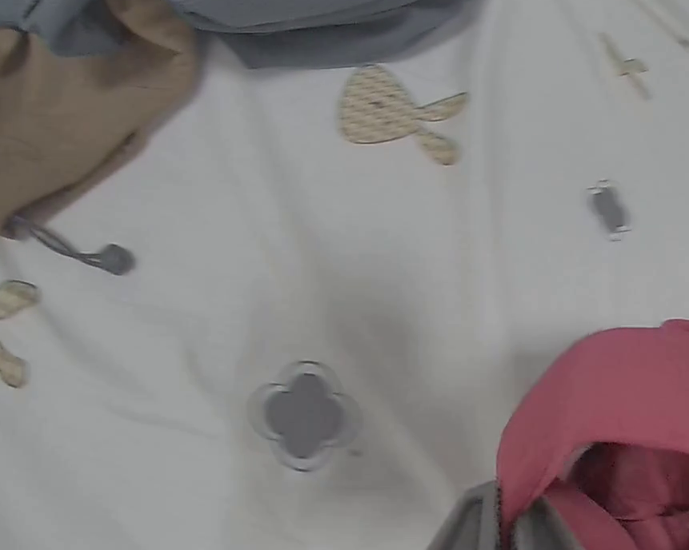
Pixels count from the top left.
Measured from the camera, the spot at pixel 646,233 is 10.1 in away.
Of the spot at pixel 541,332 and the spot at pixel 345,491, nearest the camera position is the spot at pixel 345,491.
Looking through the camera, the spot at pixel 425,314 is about 8.4 in away.
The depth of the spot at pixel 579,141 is 10.4 in.
